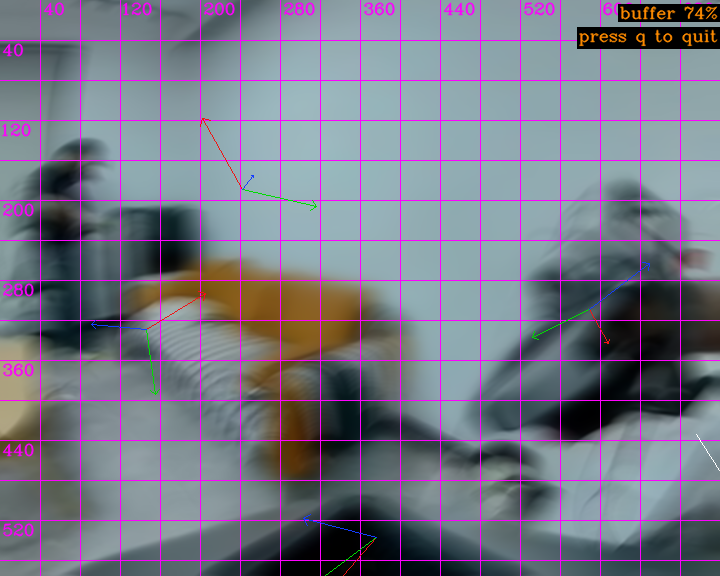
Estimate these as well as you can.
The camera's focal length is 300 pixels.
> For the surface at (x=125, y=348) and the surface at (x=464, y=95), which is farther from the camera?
That's the surface at (x=125, y=348).
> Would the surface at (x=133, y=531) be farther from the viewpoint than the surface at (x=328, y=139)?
Nope
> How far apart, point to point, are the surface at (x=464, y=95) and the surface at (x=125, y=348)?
Around 266.0 cm.
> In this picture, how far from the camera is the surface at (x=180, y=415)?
It's roughly 131.9 cm from the lens.
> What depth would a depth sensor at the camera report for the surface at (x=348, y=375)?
The depth is 94.9 cm.
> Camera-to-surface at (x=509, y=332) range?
About 110.7 cm.
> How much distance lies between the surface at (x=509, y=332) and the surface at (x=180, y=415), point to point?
They're about 162.9 cm apart.
